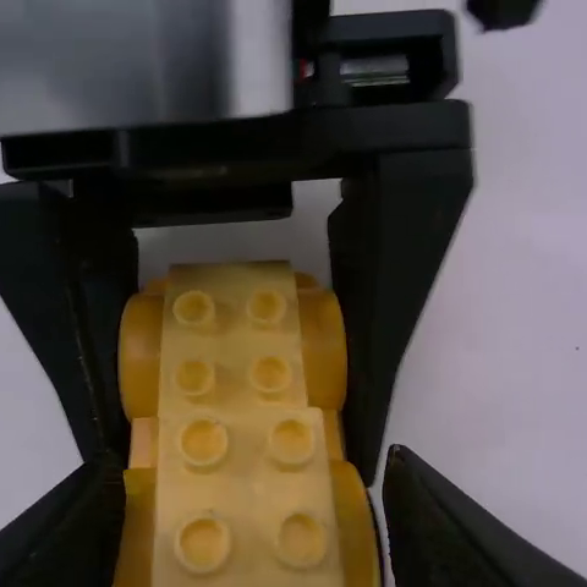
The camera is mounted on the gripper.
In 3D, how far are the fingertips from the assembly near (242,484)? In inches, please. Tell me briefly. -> About 0.3 inches from the assembly near (242,484).
